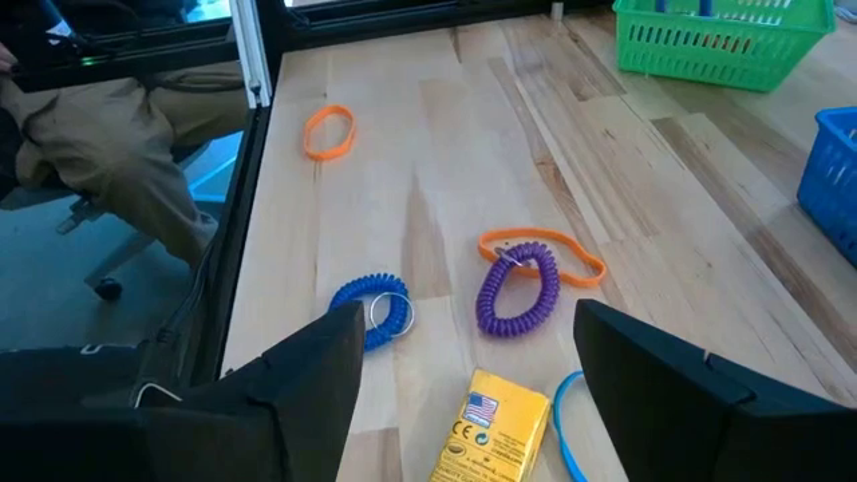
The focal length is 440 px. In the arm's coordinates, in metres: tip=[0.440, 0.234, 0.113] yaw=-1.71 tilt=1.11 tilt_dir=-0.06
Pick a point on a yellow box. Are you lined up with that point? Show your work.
Yellow box: at (489, 427)
Where the gripper would land if lowered vertically: (500, 446)
Gap right in the picture ≈ -0.004 m
Gap up in the picture ≈ 0.008 m
Picture right, in the arm's axes = (cos(yaw), sin(yaw)) = (cos(-1.71), sin(-1.71)) = (-0.139, -0.990)
Picture up, in the arm's axes = (-sin(yaw), cos(yaw)) = (0.990, -0.139)
Move = gap right × picture right + gap up × picture up = -0.004 × (-0.139, -0.990) + 0.008 × (0.990, -0.139) = (0.008, 0.003) m
Target = tip + move = (0.440, 0.234) + (0.008, 0.003) = (0.448, 0.237) m
Length of the move = √(0.008² + 0.003²) = 0.009 m
Lined up (within 0.02 m)? 0.009 < 0.02, so yes
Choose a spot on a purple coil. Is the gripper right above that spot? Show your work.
Purple coil: at (516, 295)
Where the gripper would land if lowered vertically: (500, 446)
Gap right in the picture ≈ 0.016 m
Gap up in the picture ≈ 0.086 m
Picture right, in the arm's axes = (cos(yaw), sin(yaw)) = (cos(-1.71), sin(-1.71)) = (-0.139, -0.990)
Picture up, in the arm's axes = (-sin(yaw), cos(yaw)) = (0.990, -0.139)
Move = gap right × picture right + gap up × picture up = 0.016 × (-0.139, -0.990) + 0.086 × (0.990, -0.139) = (0.083, -0.028) m
Target = tip + move = (0.440, 0.234) + (0.083, -0.028) = (0.523, 0.206) m
Length of the move = √(0.083² + (-0.028)²) = 0.088 m
Lined up (within 0.02 m)? 0.088 ≥ 0.02, so no
